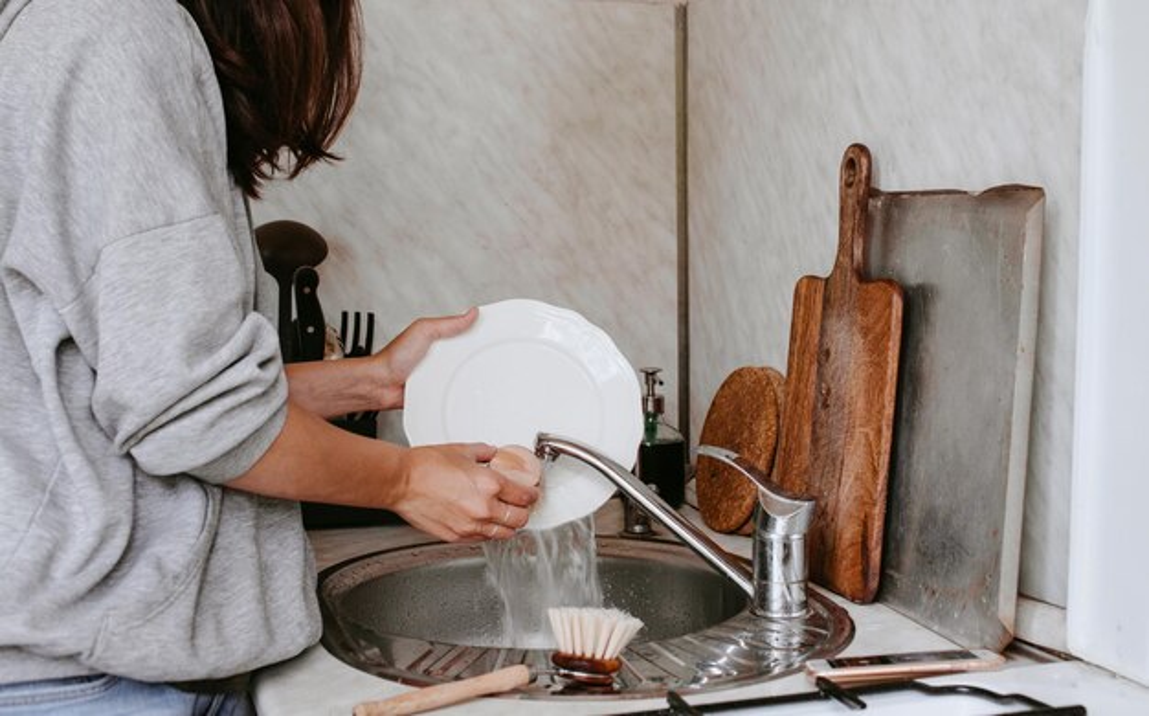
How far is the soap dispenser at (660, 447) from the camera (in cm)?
171.4
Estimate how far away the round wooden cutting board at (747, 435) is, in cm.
153.7
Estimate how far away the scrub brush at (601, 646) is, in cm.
108.8
